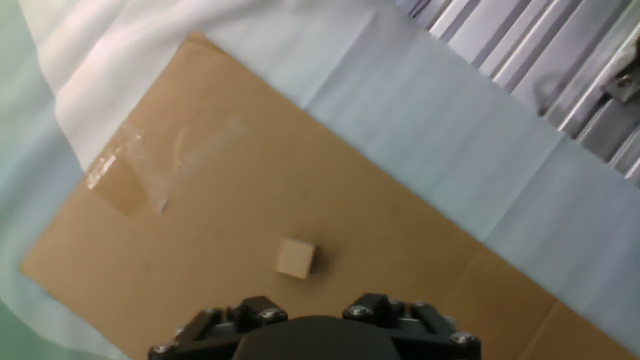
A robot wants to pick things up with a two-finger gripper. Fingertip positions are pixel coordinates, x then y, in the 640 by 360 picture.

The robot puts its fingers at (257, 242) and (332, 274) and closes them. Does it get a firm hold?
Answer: Yes

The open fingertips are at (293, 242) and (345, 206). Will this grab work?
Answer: No

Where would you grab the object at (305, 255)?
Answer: [[270, 248], [322, 262]]

